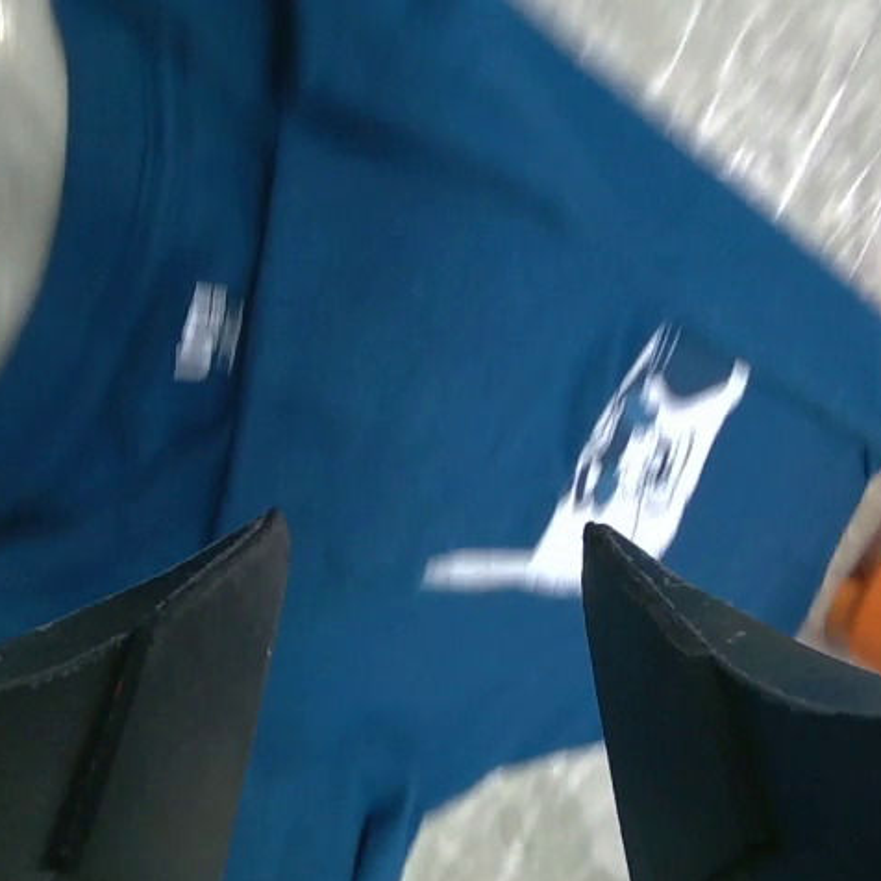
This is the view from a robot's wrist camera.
Is the t-shirt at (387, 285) located on the left relative to the gripper in this image?
A. No
B. Yes
B.
How far past the fingertips, in the pointing direction, is the t-shirt?
A. 0.118 meters
B. 0.199 meters
C. 0.069 meters
D. 0.338 meters
A.
